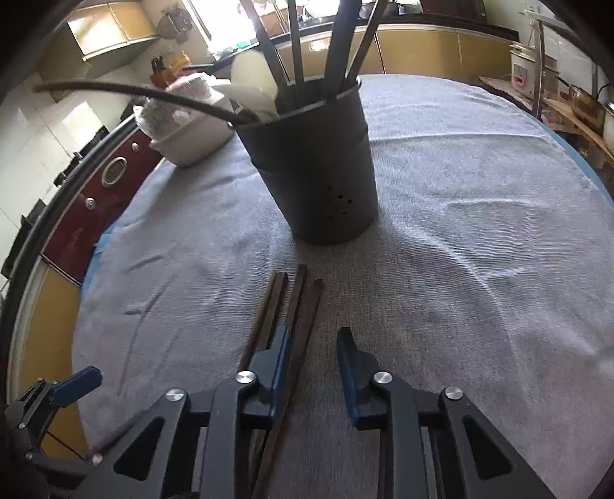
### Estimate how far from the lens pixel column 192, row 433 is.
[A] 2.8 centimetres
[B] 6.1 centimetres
B

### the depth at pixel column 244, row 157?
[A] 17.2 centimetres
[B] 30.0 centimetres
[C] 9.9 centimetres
B

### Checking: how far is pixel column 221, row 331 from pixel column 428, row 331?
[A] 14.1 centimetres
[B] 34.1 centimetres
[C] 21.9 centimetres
A

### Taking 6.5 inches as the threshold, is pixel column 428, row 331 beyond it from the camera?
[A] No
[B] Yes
A

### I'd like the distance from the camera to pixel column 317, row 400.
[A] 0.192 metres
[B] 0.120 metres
B

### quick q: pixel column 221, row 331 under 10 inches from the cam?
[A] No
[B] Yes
B

